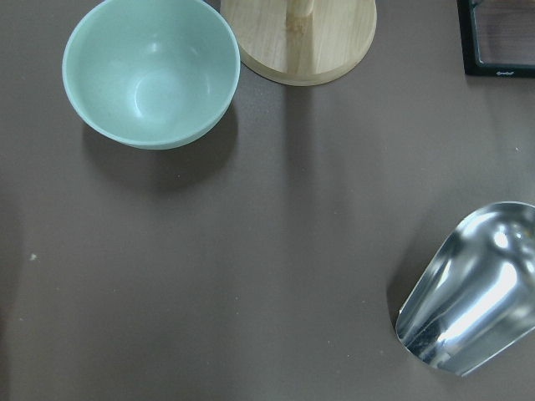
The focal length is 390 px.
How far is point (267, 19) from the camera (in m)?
0.365
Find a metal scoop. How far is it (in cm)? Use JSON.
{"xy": [471, 293], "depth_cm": 31.1}
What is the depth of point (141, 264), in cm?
32.3
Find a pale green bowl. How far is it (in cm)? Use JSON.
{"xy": [150, 72], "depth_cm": 34.8}
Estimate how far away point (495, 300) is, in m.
0.309
